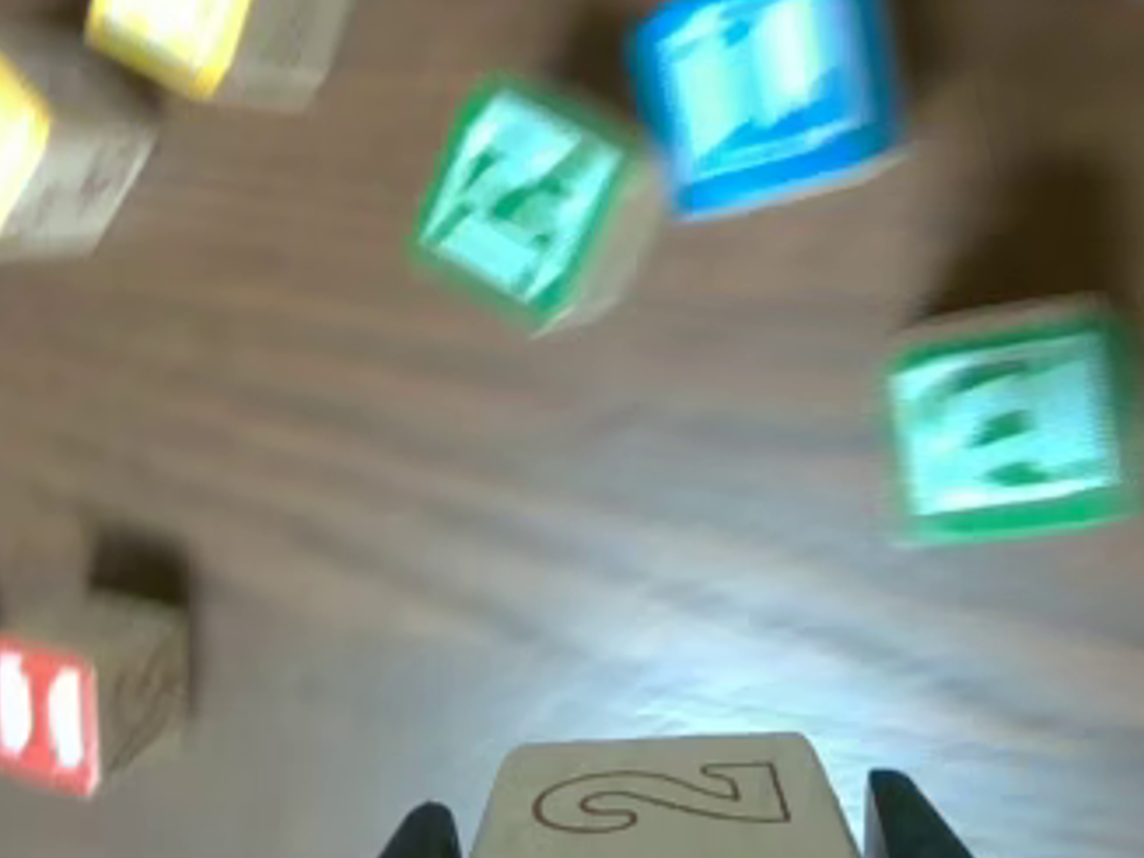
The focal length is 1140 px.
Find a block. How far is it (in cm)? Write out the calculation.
Location: (764, 50)
Edge pixels: (648, 125), (890, 44)
Size in the image = √((890 − 648)² + (125 − 44)²) = 255 px
Actual size ≈ 3.6 cm
Distance from the camera = focal length × actual size / size in the image = 1140 × 3.6 / 255 = 16.1 cm
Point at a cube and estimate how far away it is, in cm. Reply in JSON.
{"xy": [26, 124], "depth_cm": 20.7}
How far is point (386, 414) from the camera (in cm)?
23.0
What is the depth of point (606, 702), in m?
0.228
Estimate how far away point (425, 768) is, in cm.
24.7
